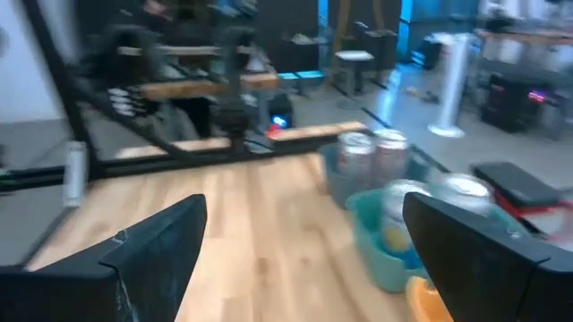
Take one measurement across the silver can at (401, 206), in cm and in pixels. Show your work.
True size: about 9.9 cm
Endpoints: (387, 247), (410, 181)
Apparent size = sqrt((410 - 387)^2 + (247 - 181)^2) = 70 px
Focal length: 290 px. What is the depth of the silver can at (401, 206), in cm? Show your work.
Distance from the camera = focal length * true size / apparent size = 290 * 9.9 / 70 = 41.0 cm
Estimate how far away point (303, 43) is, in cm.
378.0
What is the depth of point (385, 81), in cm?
428.0
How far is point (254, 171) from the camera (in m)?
0.728
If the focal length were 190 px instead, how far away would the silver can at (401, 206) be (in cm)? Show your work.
Distance from the camera = focal length * true size / apparent size = 190 * 9.9 / 70 = 26.9 cm
